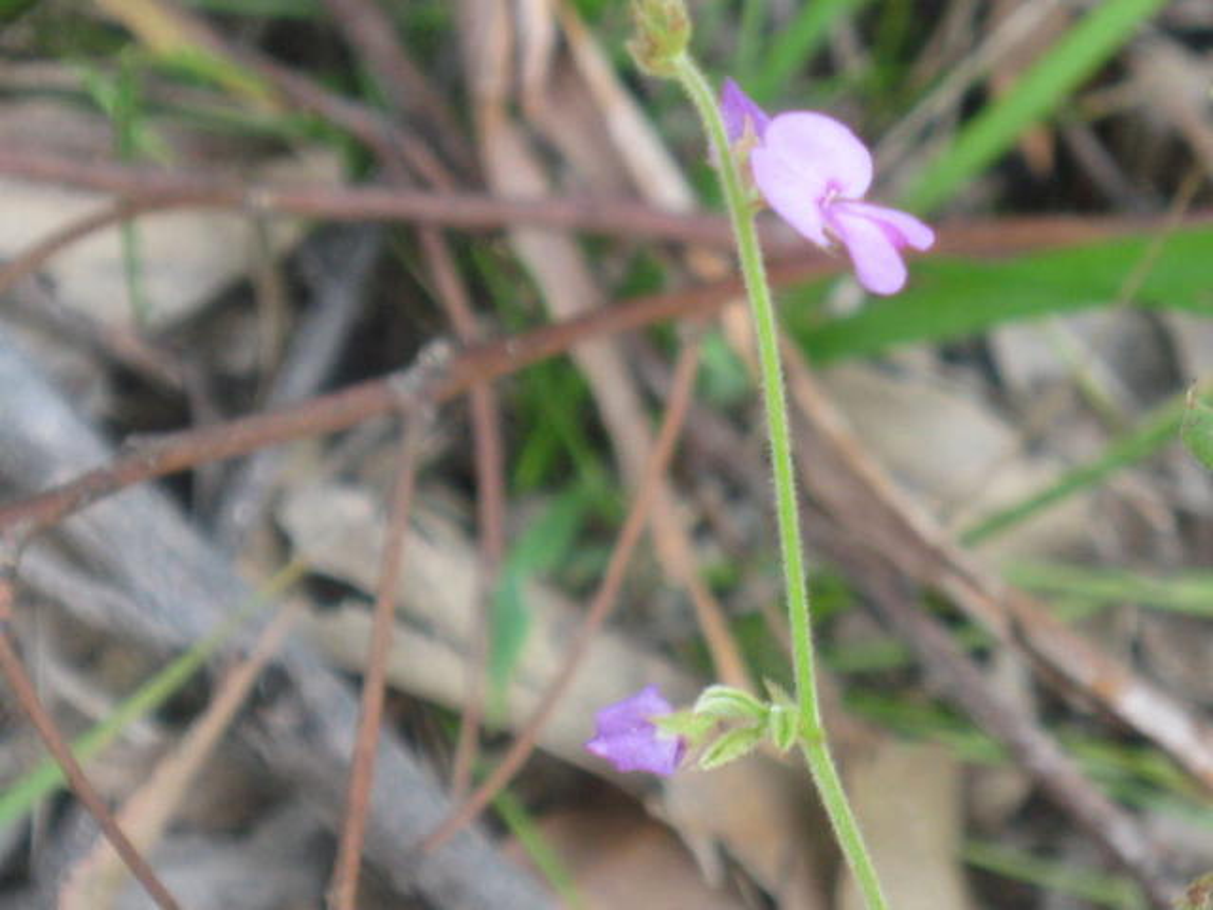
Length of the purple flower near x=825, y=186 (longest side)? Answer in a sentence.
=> End to end, the purple flower near x=825, y=186 spans about 0.6 in.
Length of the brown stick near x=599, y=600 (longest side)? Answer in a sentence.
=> Based on the photo, the length of the brown stick near x=599, y=600 is estimated at 1.9 in.
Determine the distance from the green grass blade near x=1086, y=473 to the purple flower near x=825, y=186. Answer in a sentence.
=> Going straight from the green grass blade near x=1086, y=473 to the purple flower near x=825, y=186 covers 3.2 in.
